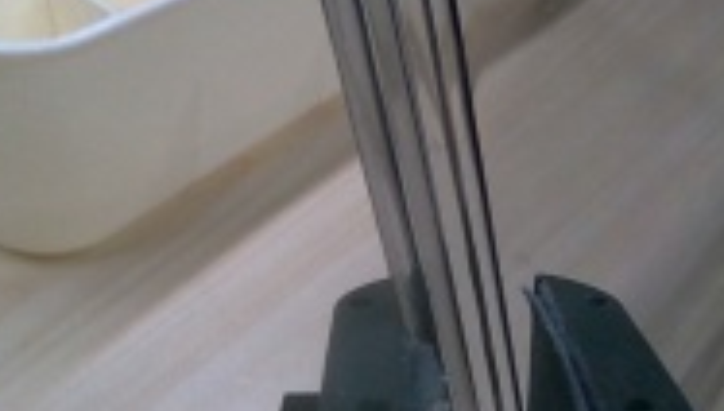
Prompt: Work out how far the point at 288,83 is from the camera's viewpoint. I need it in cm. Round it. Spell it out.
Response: Twenty-seven centimetres

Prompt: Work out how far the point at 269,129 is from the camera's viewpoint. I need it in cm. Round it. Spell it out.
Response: Twenty-eight centimetres

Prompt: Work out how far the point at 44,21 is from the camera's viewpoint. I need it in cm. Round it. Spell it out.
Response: Twenty-six centimetres

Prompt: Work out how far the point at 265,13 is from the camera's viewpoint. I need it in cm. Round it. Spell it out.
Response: Twenty-four centimetres

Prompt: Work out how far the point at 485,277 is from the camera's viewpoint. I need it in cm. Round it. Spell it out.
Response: Eight centimetres

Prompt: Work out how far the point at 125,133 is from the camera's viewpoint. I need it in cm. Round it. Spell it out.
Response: Twenty-two centimetres

